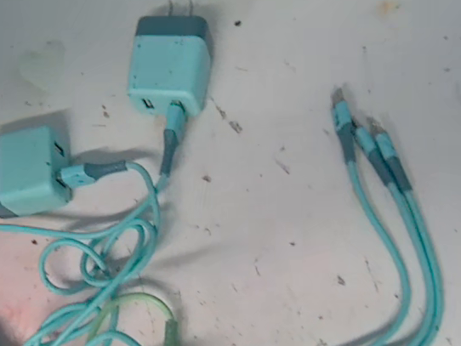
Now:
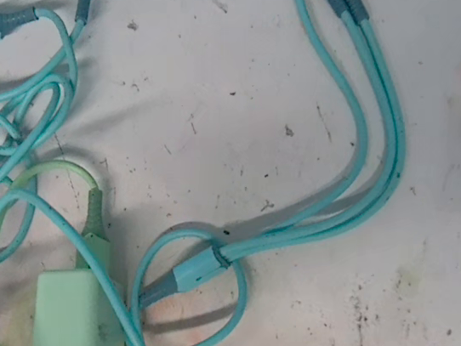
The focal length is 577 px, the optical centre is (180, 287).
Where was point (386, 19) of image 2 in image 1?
[426, 190]
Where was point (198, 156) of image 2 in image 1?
[261, 296]
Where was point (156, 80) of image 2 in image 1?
[225, 226]
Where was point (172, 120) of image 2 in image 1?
[238, 262]
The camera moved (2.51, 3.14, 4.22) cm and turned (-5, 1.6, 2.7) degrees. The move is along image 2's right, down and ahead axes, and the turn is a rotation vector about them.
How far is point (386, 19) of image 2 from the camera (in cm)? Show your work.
Match in image 1: (426, 190)
Lens distortion: small, but non-square pixels can throw off triangulation
Depth by eye ≈ 25.0 cm
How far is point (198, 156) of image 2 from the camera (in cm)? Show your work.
Match in image 1: (261, 296)
Lens distortion: small, but non-square pixels can throw off triangulation
Depth by eye ≈ 26.1 cm
